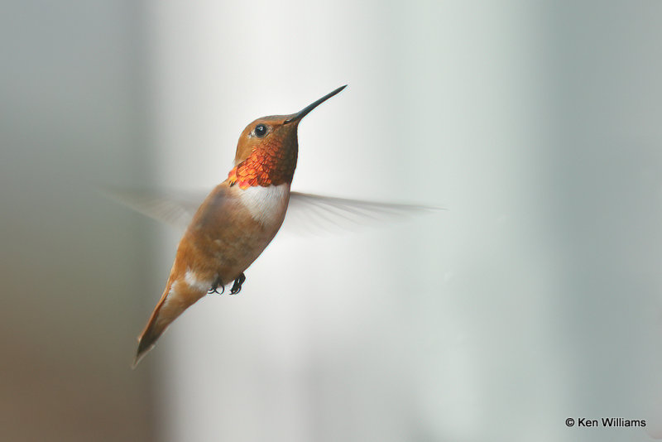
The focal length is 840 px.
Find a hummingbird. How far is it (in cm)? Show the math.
Pixel: (241, 219)
Edges: (134, 366), (345, 85)
Span in pixels = √((345 − 134)² + (366 − 85)²) = 351 px
Real span ≈ 8.2 cm
Depth = focal length × real span ÷ span in pixels = 840 × 8.2 ÷ 351 = 19.6 cm
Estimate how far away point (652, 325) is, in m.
0.286
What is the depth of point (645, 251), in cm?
28.7
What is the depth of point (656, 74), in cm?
28.1
